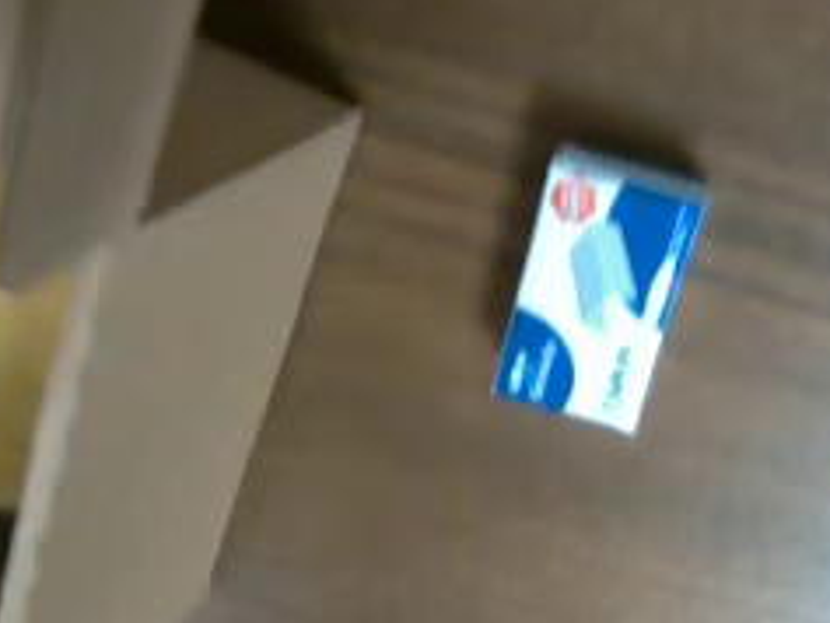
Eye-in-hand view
<question>How far away from the viewer does the box at 621,211 sit? (Unit: cm) A rough figure will do.</question>
<answer>22 centimeters</answer>
<question>How much is the width of the box at 621,211? (Unit: cm) A rough figure will do.</question>
<answer>3 centimeters</answer>
<question>longest dimension the box at 621,211
(Unit: cm) A rough figure will do.</question>
<answer>5 centimeters</answer>
